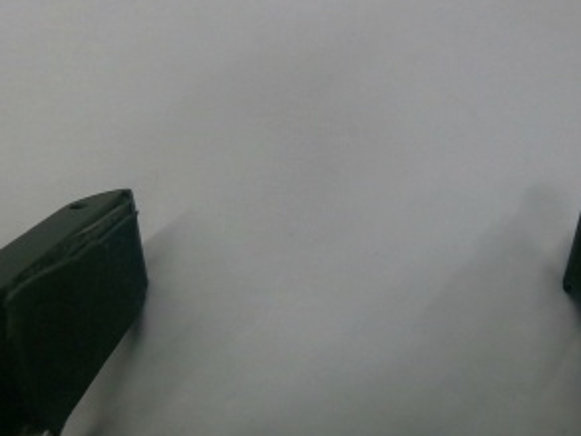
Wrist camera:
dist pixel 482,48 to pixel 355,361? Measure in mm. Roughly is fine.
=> 98
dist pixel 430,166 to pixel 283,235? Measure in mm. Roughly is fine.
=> 42
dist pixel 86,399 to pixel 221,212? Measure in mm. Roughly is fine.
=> 49
